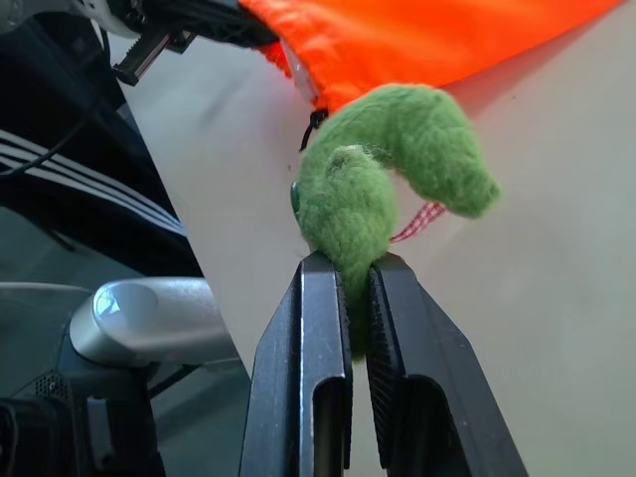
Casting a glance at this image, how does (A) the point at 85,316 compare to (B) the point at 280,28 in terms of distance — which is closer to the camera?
(B) the point at 280,28

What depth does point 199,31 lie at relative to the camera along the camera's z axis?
0.224 metres

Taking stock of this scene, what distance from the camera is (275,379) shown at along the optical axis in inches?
2.39

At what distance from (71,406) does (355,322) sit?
301 millimetres

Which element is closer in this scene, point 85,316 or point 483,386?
point 483,386

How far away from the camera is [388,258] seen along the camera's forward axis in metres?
0.086

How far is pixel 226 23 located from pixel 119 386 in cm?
30.3

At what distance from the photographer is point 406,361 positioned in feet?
0.205

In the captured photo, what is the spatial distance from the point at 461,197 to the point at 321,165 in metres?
0.035

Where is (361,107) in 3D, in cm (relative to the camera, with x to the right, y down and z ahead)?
(1.3, -3.5, 10.3)

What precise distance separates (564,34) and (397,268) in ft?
0.657

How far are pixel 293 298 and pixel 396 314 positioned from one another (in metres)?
0.019

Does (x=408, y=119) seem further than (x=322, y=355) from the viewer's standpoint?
Yes

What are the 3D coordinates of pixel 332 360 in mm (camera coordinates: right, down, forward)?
(3, 19, 61)

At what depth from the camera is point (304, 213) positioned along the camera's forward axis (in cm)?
9.4

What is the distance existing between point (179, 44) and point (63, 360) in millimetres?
266

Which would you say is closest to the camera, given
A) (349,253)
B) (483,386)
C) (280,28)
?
(483,386)

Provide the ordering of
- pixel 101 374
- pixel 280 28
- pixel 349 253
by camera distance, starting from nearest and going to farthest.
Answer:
pixel 349 253 → pixel 280 28 → pixel 101 374

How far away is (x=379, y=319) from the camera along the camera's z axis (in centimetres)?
7.2

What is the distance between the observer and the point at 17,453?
9.46 inches

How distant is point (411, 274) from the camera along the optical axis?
79mm

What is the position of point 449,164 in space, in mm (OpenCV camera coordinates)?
(32, -17, 91)

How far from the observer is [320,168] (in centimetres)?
9.8
